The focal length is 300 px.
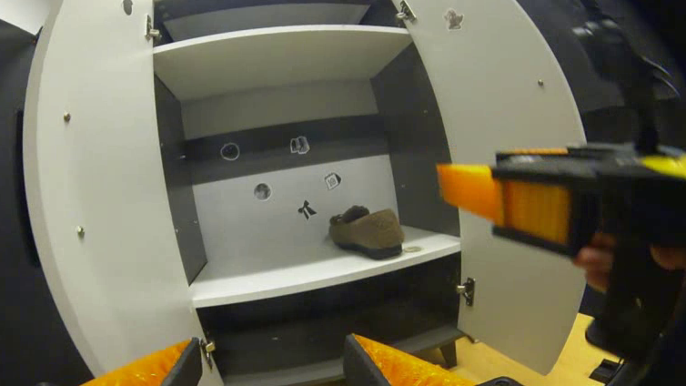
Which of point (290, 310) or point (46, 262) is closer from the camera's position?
point (46, 262)

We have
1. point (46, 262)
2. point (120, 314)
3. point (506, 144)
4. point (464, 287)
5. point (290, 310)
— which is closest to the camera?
point (46, 262)

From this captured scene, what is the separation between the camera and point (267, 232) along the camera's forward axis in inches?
22.01

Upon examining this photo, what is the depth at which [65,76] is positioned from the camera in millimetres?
118

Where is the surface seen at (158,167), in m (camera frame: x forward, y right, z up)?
(0.313, -0.229, 0.041)

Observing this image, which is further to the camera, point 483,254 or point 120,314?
point 483,254

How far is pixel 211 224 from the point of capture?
0.524 metres

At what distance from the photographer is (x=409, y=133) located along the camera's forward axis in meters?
0.545

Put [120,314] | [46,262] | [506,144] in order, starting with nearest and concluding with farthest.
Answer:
[46,262] → [120,314] → [506,144]

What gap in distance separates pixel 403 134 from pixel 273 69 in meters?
0.286

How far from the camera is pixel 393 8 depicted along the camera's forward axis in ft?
1.580

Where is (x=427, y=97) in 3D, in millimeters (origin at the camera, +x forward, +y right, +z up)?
(470, 153, 186)

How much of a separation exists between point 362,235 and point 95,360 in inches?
14.71

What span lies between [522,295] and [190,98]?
2.268 feet

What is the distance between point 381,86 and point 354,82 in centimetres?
7.0

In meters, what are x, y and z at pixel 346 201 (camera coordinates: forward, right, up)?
(0.611, 0.007, -0.020)

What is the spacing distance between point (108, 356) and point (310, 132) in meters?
0.558

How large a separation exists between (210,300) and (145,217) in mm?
151

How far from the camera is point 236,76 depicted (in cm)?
47.8

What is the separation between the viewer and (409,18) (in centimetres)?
43.0

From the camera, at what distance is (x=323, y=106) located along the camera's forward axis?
1.999 ft

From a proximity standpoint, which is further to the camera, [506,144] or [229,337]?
[229,337]

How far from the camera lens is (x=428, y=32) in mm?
404
